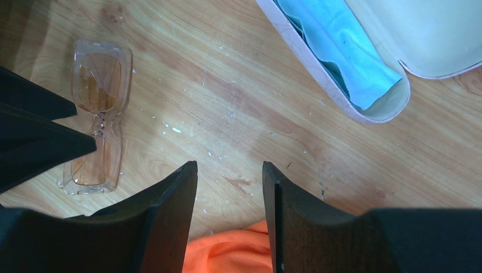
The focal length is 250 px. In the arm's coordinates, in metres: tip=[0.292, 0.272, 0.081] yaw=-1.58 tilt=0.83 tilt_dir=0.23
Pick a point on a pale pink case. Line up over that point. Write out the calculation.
Pale pink case: at (424, 32)
Where the gripper would land: (250, 153)
Gap right in the picture ≈ 0.121 m
Gap up in the picture ≈ 0.087 m
Picture right, in the arm's axes = (cos(yaw), sin(yaw)) = (cos(-1.58), sin(-1.58)) = (-0.009, -1.000)
Picture up, in the arm's axes = (-sin(yaw), cos(yaw)) = (1.000, -0.009)
Move = gap right * picture right + gap up * picture up = 0.121 * (-0.009, -1.000) + 0.087 * (1.000, -0.009) = (0.086, -0.122) m
New position = tip + move = (0.292, 0.272) + (0.086, -0.122) = (0.378, 0.150) m
Length of the move = sqrt(0.086^2 + (-0.122)^2) = 0.149 m
Lined up before the move (within 0.02 m)? 0.149 >= 0.02, so no
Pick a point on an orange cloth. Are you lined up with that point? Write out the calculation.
Orange cloth: at (233, 251)
Where the gripper would land: (250, 153)
Gap right in the picture ≈ -0.009 m
Gap up in the picture ≈ -0.077 m
Picture right, in the arm's axes = (cos(yaw), sin(yaw)) = (cos(-1.58), sin(-1.58)) = (-0.009, -1.000)
Picture up, in the arm's axes = (-sin(yaw), cos(yaw)) = (1.000, -0.009)
Move = gap right * picture right + gap up * picture up = -0.009 * (-0.009, -1.000) + (-0.077) * (1.000, -0.009) = (-0.077, 0.010) m
New position = tip + move = (0.292, 0.272) + (-0.077, 0.010) = (0.215, 0.282) m
Length of the move = sqrt((-0.077)^2 + 0.010^2) = 0.078 m
Lined up (within 0.02 m)? 0.078 >= 0.02, so no
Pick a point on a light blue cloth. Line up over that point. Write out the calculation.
Light blue cloth: at (333, 34)
Where the gripper would land: (250, 153)
Gap right in the picture ≈ 0.063 m
Gap up in the picture ≈ 0.089 m
Picture right, in the arm's axes = (cos(yaw), sin(yaw)) = (cos(-1.58), sin(-1.58)) = (-0.009, -1.000)
Picture up, in the arm's axes = (-sin(yaw), cos(yaw)) = (1.000, -0.009)
Move = gap right * picture right + gap up * picture up = 0.063 * (-0.009, -1.000) + 0.089 * (1.000, -0.009) = (0.088, -0.064) m
New position = tip + move = (0.292, 0.272) + (0.088, -0.064) = (0.380, 0.208) m
Length of the move = sqrt(0.088^2 + (-0.064)^2) = 0.109 m
Lined up before the move (within 0.02 m)? 0.109 >= 0.02, so no
